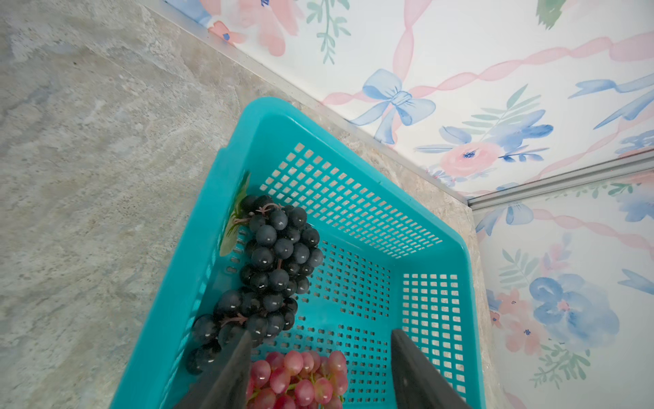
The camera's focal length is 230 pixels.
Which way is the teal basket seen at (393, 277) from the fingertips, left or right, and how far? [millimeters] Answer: 117 millimeters to the right
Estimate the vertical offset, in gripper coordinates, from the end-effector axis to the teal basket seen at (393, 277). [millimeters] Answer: 175 millimeters down
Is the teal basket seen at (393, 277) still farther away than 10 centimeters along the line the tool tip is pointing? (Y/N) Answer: Y
